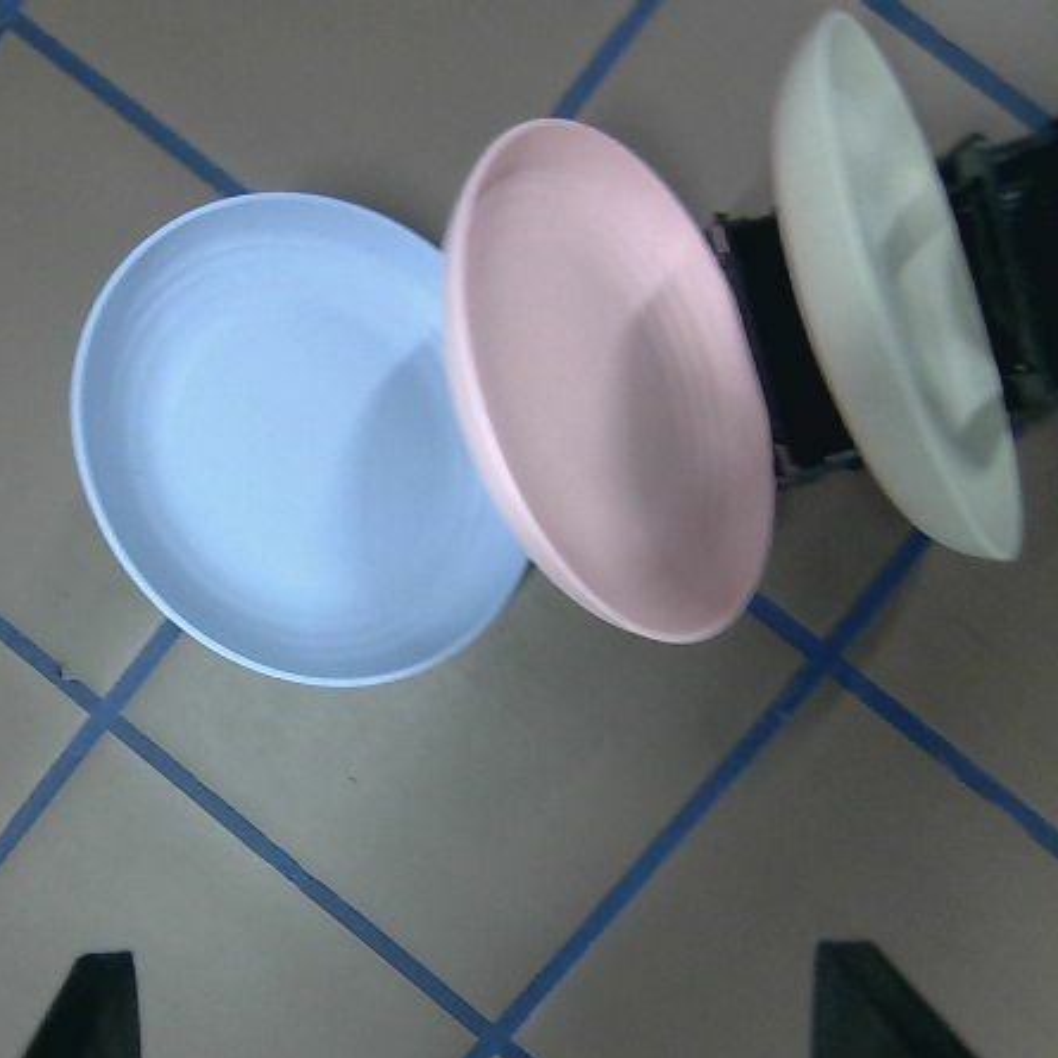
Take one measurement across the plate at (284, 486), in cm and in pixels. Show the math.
True size ≈ 19.0 cm
Opposite edges: (214, 202), (348, 683)
Size in pixels = sqrt((348 - 214)^2 + (683 - 202)^2) = 499 px
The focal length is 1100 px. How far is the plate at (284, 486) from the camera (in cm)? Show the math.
Depth = focal length * true size / size in pixels = 1100 * 19.0 / 499 = 41.9 cm
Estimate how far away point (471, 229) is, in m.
0.34
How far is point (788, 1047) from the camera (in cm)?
45.1
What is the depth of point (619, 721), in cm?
44.8
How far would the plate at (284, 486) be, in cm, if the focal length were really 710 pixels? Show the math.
Depth = focal length * true size / size in pixels = 710 * 19.0 / 499 = 27.0 cm
